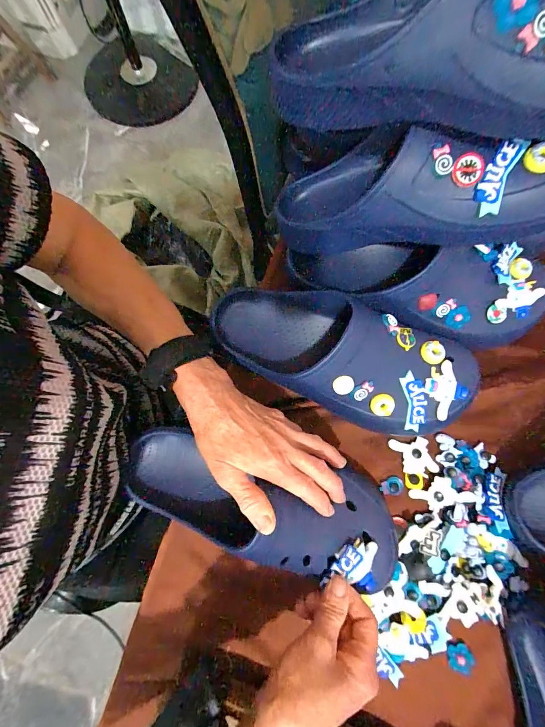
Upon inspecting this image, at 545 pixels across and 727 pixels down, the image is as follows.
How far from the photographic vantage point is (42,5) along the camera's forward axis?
1.190 meters

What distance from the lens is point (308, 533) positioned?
0.307 metres

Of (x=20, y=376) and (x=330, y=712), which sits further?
(x=330, y=712)

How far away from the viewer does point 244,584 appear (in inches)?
13.96

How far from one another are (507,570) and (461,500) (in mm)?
79

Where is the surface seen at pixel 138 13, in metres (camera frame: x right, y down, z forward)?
(-0.557, -1.452, 1.362)

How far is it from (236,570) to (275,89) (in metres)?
0.547

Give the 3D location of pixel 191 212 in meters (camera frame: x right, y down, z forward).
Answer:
(-0.219, -0.409, 0.889)

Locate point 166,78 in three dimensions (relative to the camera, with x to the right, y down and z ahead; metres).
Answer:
(-0.414, -1.112, 1.284)

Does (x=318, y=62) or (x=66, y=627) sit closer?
(x=318, y=62)

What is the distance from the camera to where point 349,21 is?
271 millimetres

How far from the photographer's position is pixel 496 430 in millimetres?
386

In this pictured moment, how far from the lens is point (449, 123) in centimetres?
25.4

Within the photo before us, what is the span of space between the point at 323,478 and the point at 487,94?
0.321 meters

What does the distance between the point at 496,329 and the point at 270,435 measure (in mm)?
283

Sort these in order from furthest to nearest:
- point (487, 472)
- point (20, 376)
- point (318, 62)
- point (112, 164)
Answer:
point (112, 164) > point (487, 472) > point (318, 62) > point (20, 376)

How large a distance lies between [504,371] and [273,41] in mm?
434

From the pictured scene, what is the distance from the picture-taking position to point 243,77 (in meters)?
0.373

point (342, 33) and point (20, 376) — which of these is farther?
point (342, 33)

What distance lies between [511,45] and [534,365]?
0.331 metres

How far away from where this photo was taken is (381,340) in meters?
0.332

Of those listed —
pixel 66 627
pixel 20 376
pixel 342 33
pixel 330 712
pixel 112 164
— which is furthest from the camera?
pixel 112 164

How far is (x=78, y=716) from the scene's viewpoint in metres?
0.839
